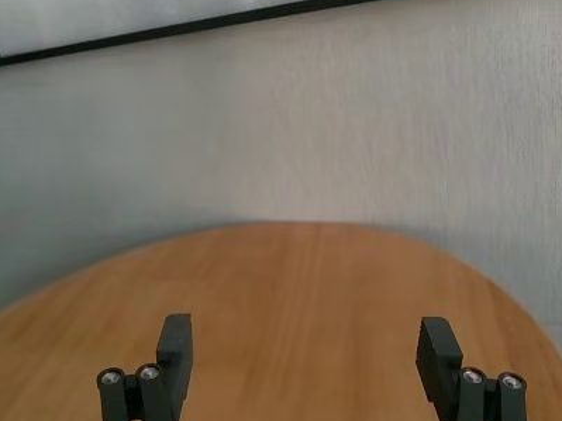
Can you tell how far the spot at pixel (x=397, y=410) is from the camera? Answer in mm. Maybe 385 mm.
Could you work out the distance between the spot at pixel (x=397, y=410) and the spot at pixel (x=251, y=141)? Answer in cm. Estimated: 35.1 cm.
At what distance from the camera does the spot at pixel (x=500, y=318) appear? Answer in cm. About 44.1 cm.
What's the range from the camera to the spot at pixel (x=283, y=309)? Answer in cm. Roughly 51.6 cm.
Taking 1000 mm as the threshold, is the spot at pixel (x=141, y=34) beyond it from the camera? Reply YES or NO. NO
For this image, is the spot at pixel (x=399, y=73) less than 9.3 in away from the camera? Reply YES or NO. NO
